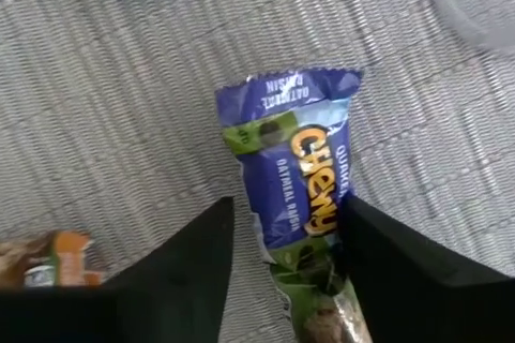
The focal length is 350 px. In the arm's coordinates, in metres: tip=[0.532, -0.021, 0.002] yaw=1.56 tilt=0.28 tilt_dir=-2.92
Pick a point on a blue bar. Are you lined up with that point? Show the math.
Blue bar: pixel (297, 189)
Going straight down, the gripper lands at: (287, 210)
Error right in the image ≈ 0.002 m
Error up in the image ≈ 0.011 m
Image right, in the arm's axes = (cos(yaw), sin(yaw)) = (cos(1.56), sin(1.56)) = (0.011, 1.000)
Image up, in the arm's axes = (-sin(yaw), cos(yaw)) = (-1.000, 0.011)
Move = error right * image right + error up * image up = 0.002 * (0.011, 1.000) + 0.011 * (-1.000, 0.011) = (-0.011, 0.002) m
Target = tip + move = (0.532, -0.021) + (-0.011, 0.002) = (0.521, -0.019) m
Distance to move = sqrt((-0.011)^2 + 0.002^2) = 0.011 m
Lined up (within 0.02 m)? 0.011 < 0.02, so yes
